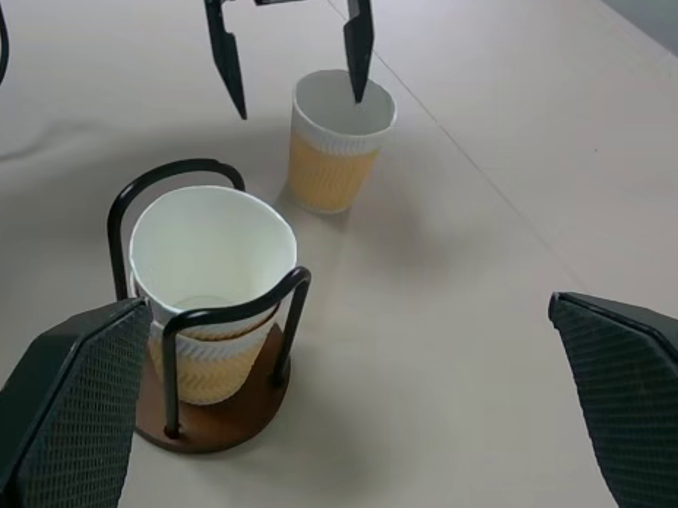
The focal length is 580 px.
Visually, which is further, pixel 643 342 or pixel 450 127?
pixel 450 127

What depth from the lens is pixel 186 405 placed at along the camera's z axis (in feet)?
1.024

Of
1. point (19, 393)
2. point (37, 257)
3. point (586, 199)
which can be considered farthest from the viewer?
point (586, 199)

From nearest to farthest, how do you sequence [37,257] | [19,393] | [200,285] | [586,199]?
[19,393]
[200,285]
[37,257]
[586,199]

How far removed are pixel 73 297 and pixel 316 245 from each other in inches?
6.43

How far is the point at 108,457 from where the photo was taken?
79mm

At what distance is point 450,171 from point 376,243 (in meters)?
0.113

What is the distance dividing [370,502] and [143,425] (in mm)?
127

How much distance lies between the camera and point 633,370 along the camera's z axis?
0.084 meters

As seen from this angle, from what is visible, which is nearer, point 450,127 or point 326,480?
point 326,480

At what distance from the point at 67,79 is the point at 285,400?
0.322 m

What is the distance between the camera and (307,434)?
12.79 inches

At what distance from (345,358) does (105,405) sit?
28.5 centimetres

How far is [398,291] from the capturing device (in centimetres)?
40.0

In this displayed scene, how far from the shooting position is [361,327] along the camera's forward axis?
0.375 m

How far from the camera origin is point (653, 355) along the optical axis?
79mm

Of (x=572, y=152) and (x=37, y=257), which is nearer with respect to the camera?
(x=37, y=257)

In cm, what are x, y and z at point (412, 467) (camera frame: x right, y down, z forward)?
(4.1, 11.9, 32.8)

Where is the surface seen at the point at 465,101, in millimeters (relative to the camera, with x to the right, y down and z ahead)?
(119, -145, 558)

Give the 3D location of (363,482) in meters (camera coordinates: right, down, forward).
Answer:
(0.013, 0.124, 0.317)

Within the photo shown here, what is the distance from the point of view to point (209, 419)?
0.310 metres

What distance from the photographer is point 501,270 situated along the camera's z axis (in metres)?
0.435

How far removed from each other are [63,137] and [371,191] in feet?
0.780
